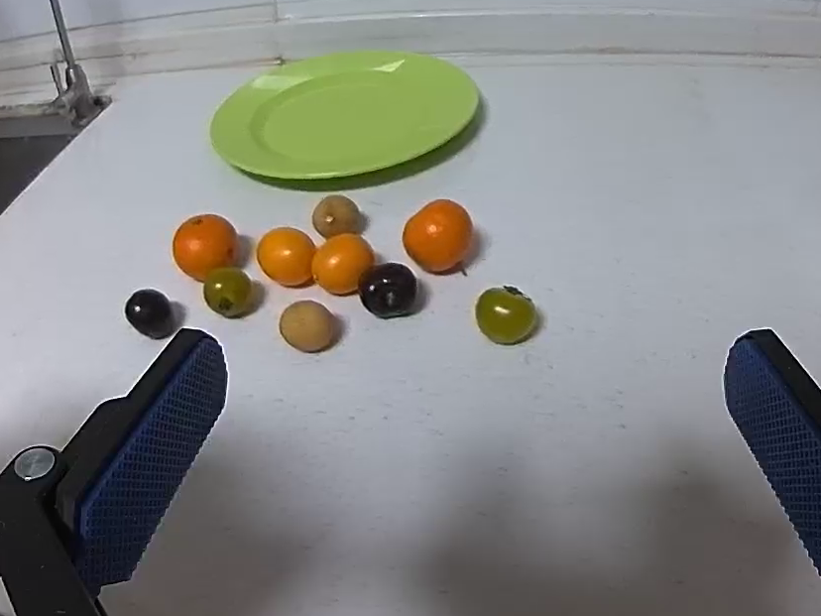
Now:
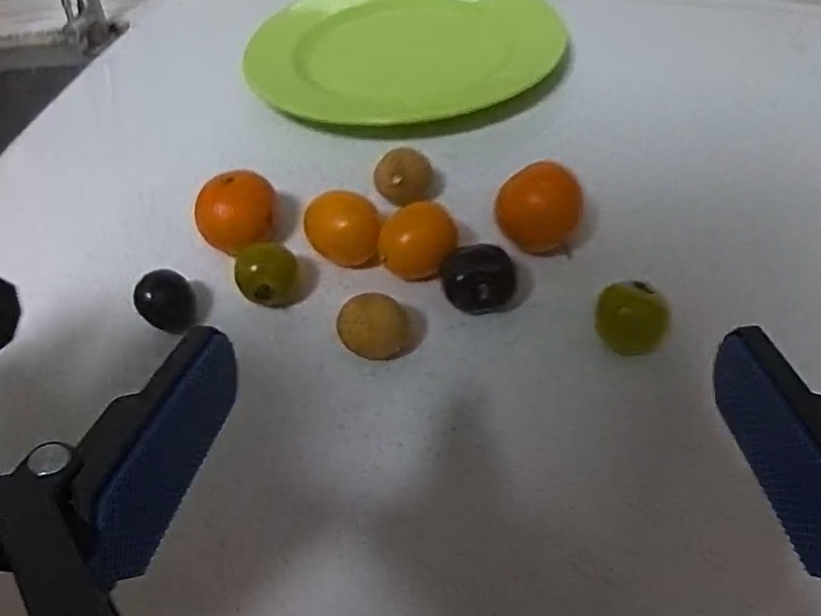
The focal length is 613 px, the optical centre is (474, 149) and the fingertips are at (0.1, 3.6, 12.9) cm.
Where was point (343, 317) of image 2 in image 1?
[283, 320]
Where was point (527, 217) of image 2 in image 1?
[425, 243]
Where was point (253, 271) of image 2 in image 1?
[217, 288]
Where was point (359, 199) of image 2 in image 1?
[299, 234]
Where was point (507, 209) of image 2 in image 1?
[411, 238]
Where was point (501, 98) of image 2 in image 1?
[418, 153]
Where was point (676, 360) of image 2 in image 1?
[542, 347]
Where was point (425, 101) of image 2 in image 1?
[357, 158]
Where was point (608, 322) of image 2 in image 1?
[484, 318]
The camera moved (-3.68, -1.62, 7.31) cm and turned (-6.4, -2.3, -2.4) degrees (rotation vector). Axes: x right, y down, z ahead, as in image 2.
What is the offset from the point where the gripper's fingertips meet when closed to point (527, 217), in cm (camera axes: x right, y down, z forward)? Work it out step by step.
Match in image 1: (425, 243)
Lens distortion: small
Corrected for the turn = (425, 243) rotated by (6.4, 2.3, 2.4) degrees = (448, 172)
Disparity in x = 448 − 527 = -79 px
Pixels from centre = 448 − 474 = -26 px
Depth = (focal length × move right − pixels from centre × move ahead) / disparity = (613 × (-3.68) − (-26) × 7.31) / (-79) = (-2255.84 − (-190.06)) / (-79) = -2065.78 / (-79) = 26.1 cm
Right of the camera = (x − centre x) × depth / focal length = (527 − 474) × 26.1 / 613 = 2.3 cm
Down from the camera = (y − centre y) × depth / focal length = (217 − 149) × 26.1 / 613 = 2.9 cm
From the fingertips = (right, down, depth) − fingertips = (2.3, 2.9, 26.1) − (0.1, 3.6, 12.9) = (2.2, -0.7, 13.2) cm
If I closed now, would that point be between the fingertips? no
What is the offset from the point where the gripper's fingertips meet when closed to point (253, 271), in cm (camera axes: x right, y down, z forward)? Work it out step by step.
Match in image 1: (217, 288)
Lens distortion: too large to triangulate
Estimated depth ≈ 23.8 cm
Right of the camera ≈ -9.1 cm
Down from the camera ≈ 5.0 cm
From the fingertips = (right, down, depth) − fingertips = (-9.1, 5.0, 23.8) − (0.1, 3.6, 12.9) = (-9.2, 1.4, 10.9) cm
If I closed now, would that point be between the fingertips? no
